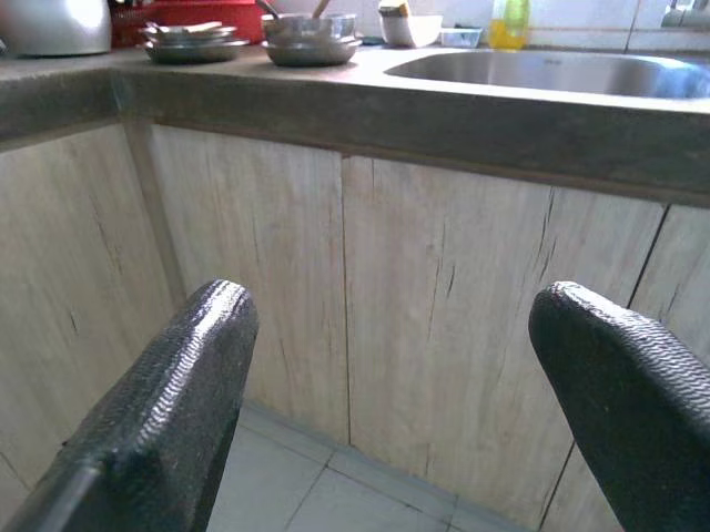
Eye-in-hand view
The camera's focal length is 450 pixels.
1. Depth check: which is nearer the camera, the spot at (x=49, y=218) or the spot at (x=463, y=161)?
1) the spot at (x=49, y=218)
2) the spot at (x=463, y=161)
2
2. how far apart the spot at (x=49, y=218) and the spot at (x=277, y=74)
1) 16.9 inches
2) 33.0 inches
1
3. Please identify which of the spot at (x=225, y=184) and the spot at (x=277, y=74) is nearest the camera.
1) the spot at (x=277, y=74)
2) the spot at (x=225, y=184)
1
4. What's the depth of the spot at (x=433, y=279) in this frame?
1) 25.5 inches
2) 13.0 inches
1
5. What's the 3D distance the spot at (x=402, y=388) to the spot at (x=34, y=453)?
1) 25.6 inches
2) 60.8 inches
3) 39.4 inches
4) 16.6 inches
1
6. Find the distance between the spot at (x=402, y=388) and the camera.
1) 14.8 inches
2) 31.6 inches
2
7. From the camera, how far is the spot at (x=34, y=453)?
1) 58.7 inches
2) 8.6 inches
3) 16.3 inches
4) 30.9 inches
4
